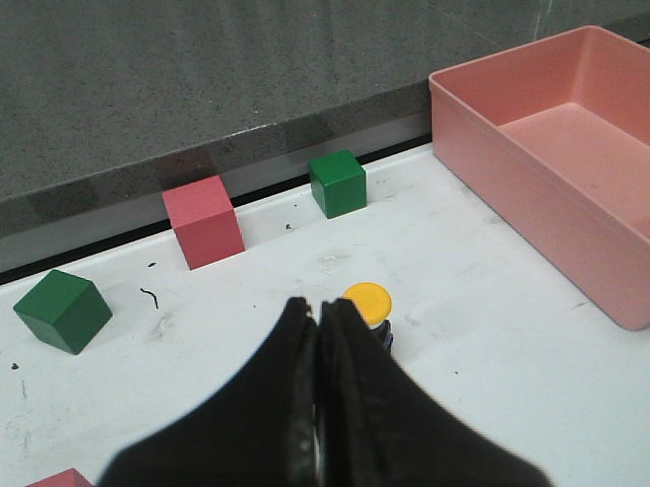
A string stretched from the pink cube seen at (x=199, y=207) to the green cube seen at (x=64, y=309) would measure 14.4 cm.
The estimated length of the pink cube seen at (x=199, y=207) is 8.1 cm.
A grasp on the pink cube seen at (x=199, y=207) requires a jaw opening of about 5.7 cm.
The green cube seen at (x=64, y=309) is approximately 6.7 cm in width.
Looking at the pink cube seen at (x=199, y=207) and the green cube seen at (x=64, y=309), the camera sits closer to the green cube.
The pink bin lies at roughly 63.7 cm from the camera.
